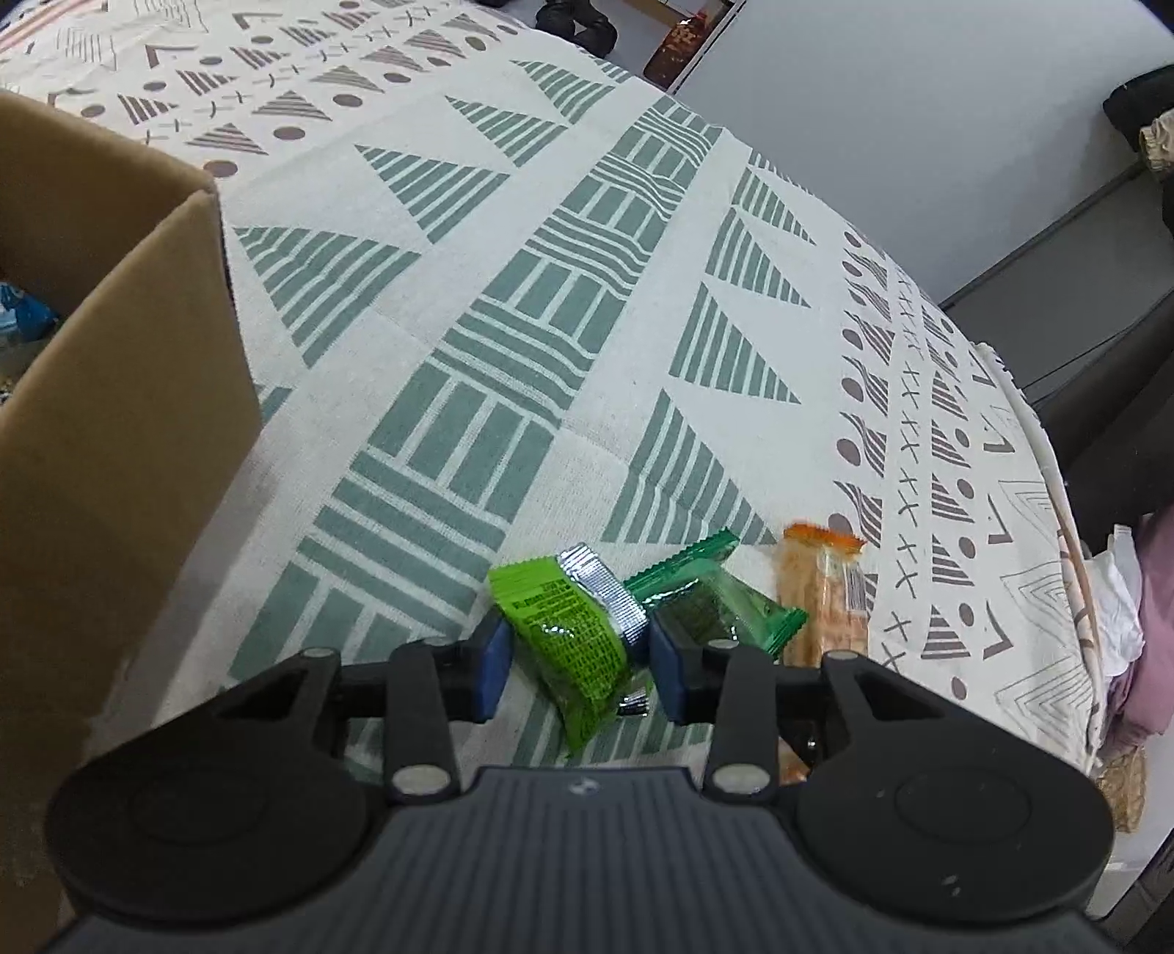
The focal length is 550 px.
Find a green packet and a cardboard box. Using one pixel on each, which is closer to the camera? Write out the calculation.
Green packet: at (577, 647), depth ≈ 13.1 cm
Cardboard box: at (132, 422), depth ≈ 6.5 cm
Compare the depths: 6.5 < 13.1
Closer: cardboard box
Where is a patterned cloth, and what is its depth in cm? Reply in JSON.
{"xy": [536, 312], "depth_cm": 20.7}
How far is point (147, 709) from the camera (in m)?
0.10
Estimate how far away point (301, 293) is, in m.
0.17
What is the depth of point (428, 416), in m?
0.17
